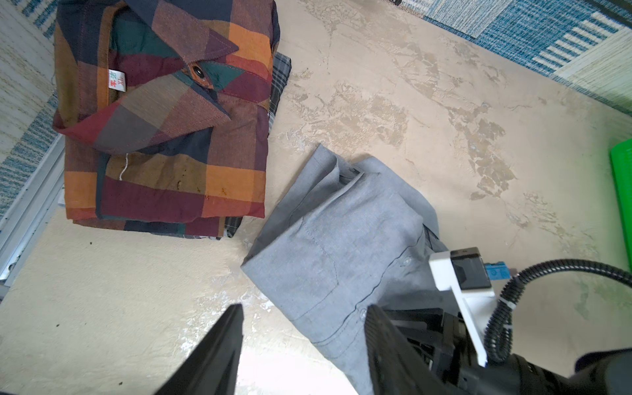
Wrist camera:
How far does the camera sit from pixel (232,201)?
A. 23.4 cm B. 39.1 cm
A.
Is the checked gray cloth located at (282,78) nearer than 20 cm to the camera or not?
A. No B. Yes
A.
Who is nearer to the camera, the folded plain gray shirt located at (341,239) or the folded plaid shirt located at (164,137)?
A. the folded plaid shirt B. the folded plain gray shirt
A.
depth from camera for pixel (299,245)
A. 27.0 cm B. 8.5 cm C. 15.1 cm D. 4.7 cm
A.
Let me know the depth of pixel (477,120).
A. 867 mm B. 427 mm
B.
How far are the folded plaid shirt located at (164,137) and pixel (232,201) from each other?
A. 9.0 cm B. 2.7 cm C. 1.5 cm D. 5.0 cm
A.
